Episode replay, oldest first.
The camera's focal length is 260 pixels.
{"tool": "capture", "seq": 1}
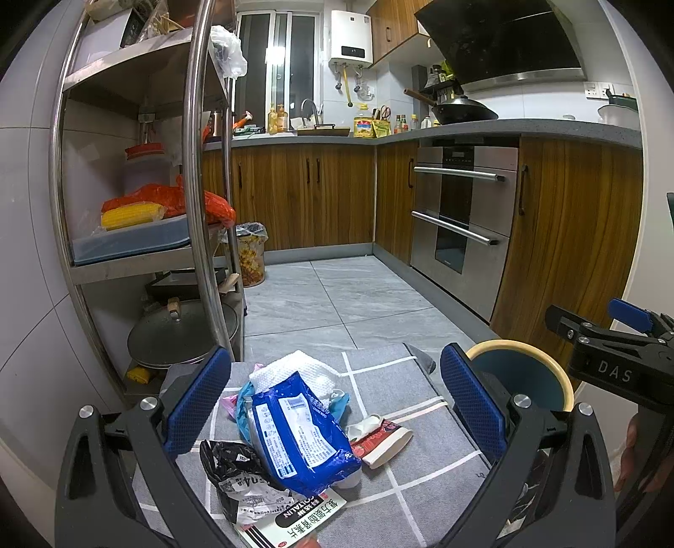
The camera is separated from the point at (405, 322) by 103.3cm.
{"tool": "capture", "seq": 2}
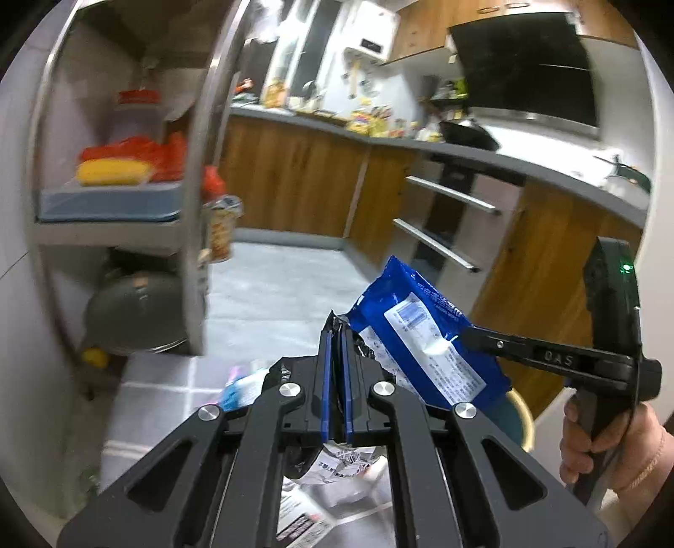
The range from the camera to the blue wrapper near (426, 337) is 21.9cm.
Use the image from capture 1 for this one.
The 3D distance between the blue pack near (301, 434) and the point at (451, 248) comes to 92.4cm.
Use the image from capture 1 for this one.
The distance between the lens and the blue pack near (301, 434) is 26.1cm.
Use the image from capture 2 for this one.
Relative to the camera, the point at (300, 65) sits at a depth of 159.4cm.
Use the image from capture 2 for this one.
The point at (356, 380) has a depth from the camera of 8.8cm.
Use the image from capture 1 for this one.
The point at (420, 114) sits 166.3cm from the camera.
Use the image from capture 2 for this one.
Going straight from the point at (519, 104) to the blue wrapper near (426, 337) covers 152.1cm.
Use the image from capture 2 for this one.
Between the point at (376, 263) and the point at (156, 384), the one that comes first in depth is the point at (156, 384).
